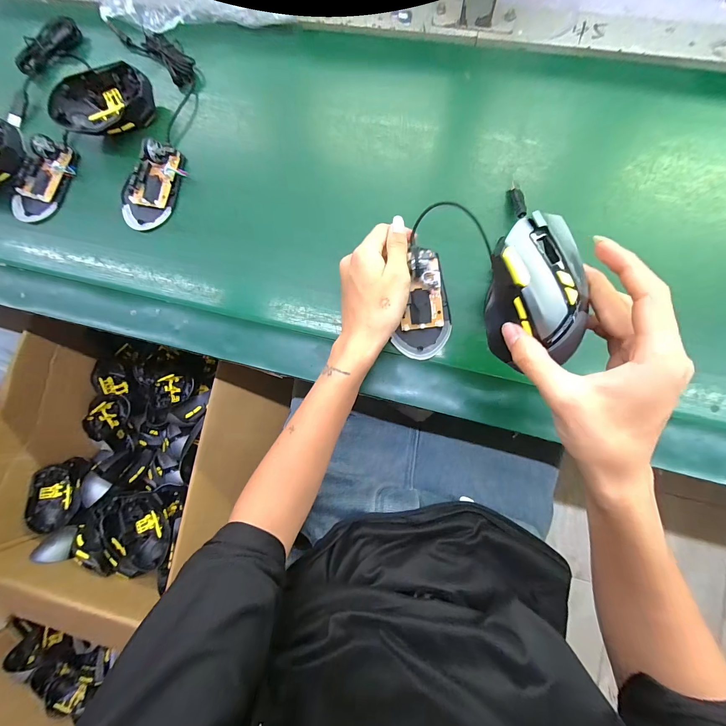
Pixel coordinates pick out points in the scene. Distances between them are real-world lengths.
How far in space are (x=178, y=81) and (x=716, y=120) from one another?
631 millimetres

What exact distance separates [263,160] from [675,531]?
1414mm

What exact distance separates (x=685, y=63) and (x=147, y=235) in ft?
2.149

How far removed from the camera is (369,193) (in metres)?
0.377

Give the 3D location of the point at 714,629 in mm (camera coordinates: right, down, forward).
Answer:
(1000, 760, 896)

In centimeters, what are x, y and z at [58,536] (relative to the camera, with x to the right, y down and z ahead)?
(-54.2, 30.9, 56.0)

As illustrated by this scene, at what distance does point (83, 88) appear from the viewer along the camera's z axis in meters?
0.383

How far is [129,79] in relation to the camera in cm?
39.0

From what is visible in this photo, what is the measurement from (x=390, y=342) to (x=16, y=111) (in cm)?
58.2

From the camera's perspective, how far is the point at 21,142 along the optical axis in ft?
1.290

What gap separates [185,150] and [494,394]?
1.554ft

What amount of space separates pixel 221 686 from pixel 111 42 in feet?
2.367

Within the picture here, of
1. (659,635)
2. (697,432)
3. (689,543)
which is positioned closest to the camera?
(659,635)

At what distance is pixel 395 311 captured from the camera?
0.286 metres

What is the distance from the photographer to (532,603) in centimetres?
33.4

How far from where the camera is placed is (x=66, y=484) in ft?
1.992

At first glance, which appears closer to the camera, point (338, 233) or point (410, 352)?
point (410, 352)

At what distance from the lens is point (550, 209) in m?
0.350

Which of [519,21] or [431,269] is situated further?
[519,21]

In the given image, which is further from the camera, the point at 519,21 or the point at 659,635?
the point at 519,21

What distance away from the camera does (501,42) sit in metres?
0.383

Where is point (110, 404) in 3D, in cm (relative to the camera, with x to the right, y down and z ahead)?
(-51.4, 8.4, 64.1)

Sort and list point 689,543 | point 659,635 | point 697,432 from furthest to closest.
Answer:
point 689,543 → point 697,432 → point 659,635
